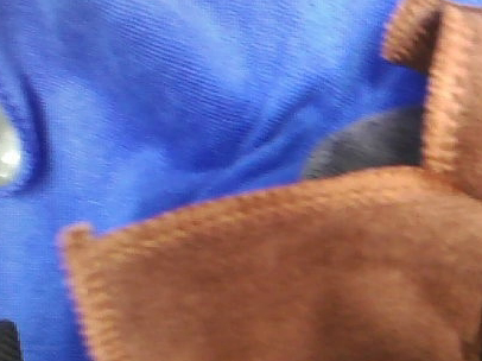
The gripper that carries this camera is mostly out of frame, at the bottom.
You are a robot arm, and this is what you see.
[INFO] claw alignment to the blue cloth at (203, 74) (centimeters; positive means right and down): -1.1, -4.7
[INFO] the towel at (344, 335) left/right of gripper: right
